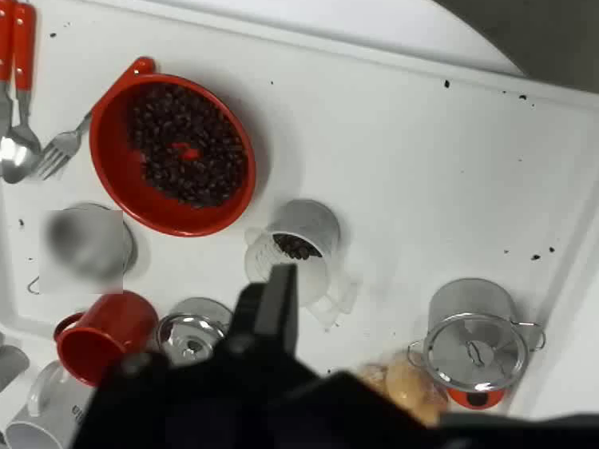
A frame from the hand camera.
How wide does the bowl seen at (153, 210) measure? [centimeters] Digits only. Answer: 16.7
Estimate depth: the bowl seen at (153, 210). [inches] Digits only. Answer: 23.8
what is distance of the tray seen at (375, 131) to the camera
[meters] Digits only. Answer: 0.560
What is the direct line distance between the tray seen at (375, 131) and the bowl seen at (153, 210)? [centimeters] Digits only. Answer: 24.3
